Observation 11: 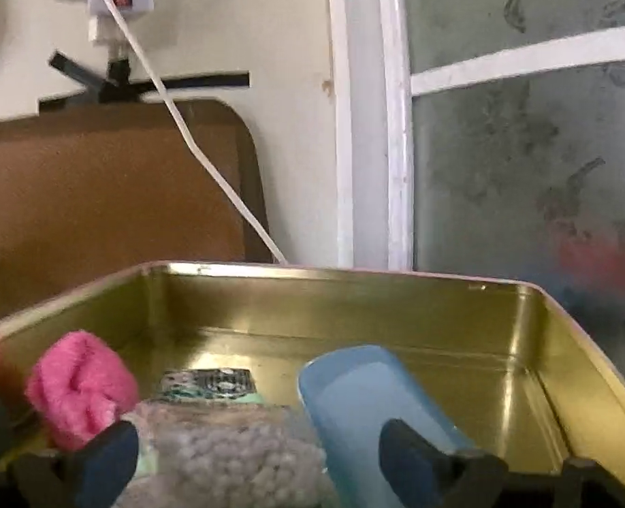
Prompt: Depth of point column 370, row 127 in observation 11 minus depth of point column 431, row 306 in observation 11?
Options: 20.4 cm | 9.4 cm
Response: 20.4 cm

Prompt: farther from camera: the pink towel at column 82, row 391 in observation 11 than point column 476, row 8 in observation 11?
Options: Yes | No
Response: No

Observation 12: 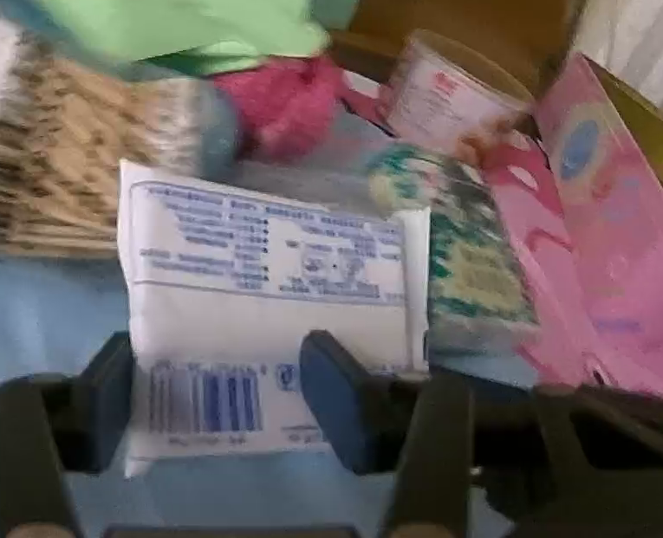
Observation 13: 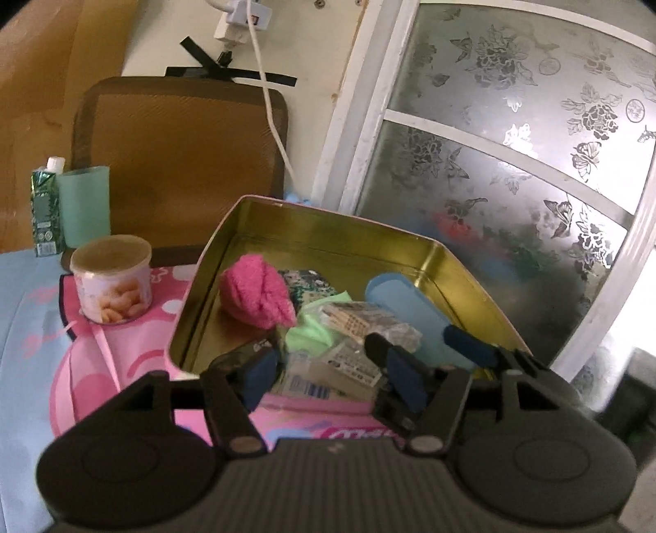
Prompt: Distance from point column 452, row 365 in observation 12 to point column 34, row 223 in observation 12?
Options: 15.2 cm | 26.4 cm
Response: 15.2 cm

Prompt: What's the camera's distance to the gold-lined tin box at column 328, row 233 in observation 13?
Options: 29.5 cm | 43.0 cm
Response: 43.0 cm

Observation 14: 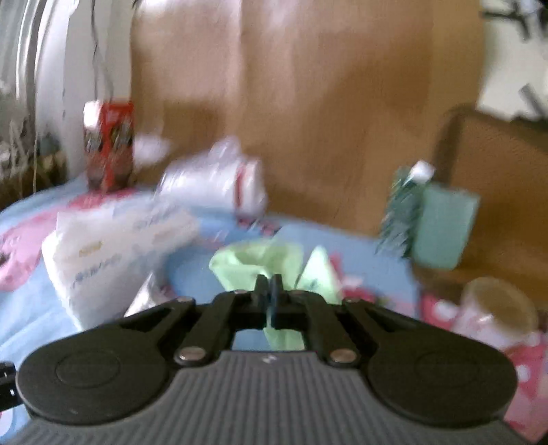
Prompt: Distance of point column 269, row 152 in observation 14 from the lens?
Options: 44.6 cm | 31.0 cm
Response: 44.6 cm

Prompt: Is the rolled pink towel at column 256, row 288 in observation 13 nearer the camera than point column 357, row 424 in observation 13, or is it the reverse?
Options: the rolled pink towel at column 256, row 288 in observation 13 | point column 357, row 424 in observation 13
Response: point column 357, row 424 in observation 13

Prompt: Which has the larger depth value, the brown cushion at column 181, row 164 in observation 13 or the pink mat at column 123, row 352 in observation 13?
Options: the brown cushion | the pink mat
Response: the brown cushion

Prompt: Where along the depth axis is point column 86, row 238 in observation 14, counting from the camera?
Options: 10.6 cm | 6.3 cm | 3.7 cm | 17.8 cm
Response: 17.8 cm

